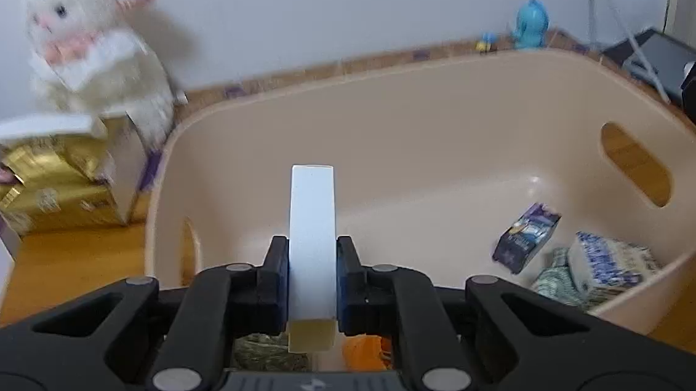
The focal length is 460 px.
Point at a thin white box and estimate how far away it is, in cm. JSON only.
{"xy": [312, 221], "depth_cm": 14.2}
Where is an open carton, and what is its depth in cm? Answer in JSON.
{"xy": [60, 187], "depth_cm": 35.9}
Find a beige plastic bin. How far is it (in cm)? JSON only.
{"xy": [471, 86], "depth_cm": 31.5}
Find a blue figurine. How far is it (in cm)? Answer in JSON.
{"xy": [532, 24], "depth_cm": 55.0}
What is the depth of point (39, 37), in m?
0.399
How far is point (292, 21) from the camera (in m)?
0.568
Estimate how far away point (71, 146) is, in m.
0.370
